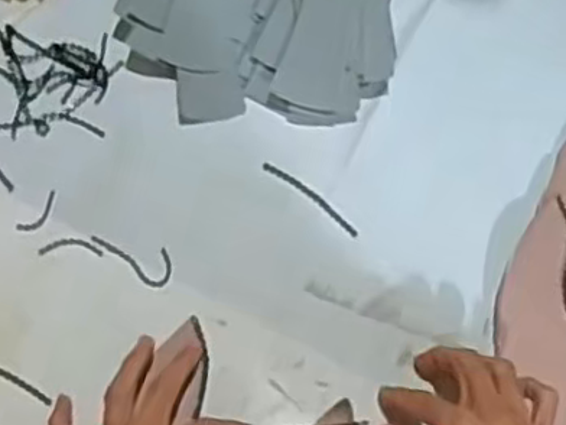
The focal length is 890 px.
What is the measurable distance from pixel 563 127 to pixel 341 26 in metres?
0.190

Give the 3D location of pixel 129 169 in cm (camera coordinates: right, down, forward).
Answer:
(-11.5, -3.2, 67.0)

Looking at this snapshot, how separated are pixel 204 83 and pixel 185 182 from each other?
0.079m

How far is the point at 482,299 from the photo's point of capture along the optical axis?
647 mm

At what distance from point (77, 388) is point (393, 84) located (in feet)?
1.064

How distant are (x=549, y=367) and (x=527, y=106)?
20.0cm

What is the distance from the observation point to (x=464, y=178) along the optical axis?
67.0cm

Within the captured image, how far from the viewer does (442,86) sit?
0.687m

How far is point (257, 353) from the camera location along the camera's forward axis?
0.640 meters

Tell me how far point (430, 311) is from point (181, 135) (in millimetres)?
229

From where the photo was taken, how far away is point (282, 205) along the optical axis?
0.663 metres

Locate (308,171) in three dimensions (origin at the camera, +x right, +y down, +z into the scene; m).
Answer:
(0.019, -0.031, 0.670)

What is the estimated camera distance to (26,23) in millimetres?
694

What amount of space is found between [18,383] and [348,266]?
24.9 cm

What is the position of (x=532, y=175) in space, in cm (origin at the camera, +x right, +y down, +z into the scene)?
(18.9, -2.8, 66.8)

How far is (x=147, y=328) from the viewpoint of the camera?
63.7 cm

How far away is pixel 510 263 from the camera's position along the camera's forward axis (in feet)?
2.144

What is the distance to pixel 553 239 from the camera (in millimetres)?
658
